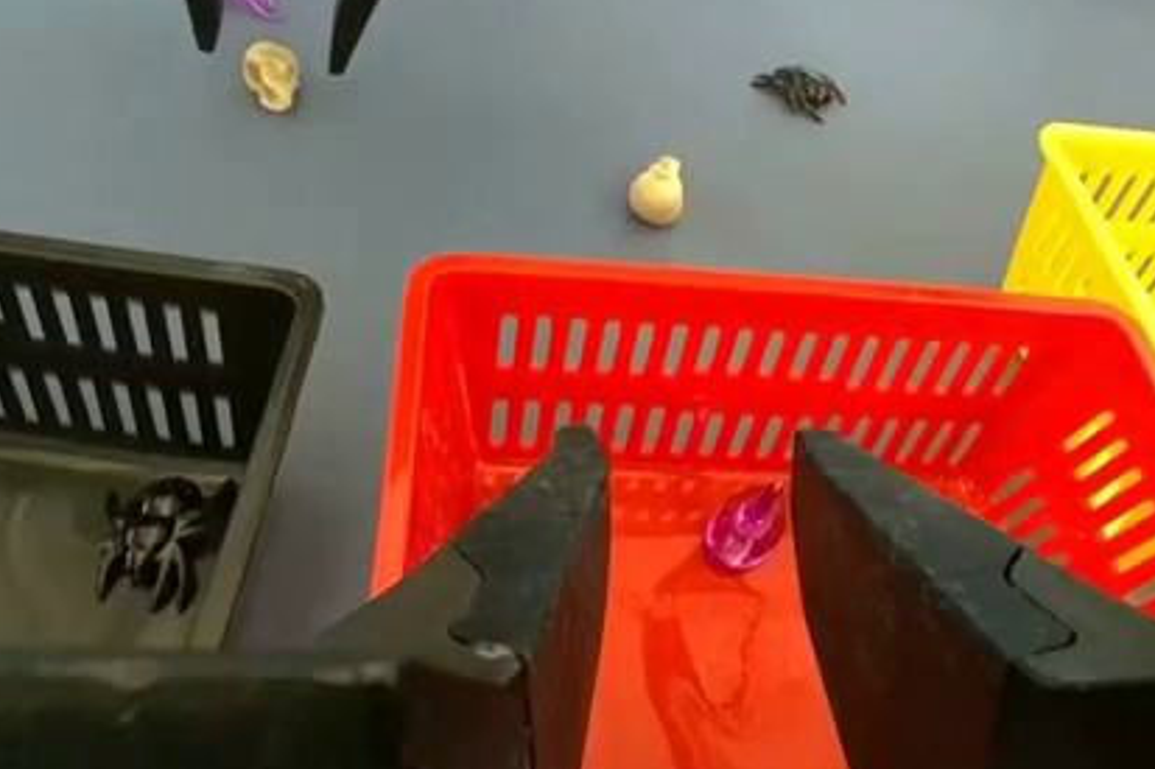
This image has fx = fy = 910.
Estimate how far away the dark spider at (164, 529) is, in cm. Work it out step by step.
Actual size ≈ 2.7 cm
Endpoints: (154, 611), (171, 478)
Size in the image = √((171 − 154)² + (611 − 478)²) = 134 px
Distance from the camera = focal length × actual size ÷ size in the image = 910 × 2.7 ÷ 134 = 18.3 cm
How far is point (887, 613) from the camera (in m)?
0.073
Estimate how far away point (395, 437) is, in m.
0.147
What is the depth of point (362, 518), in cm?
20.1
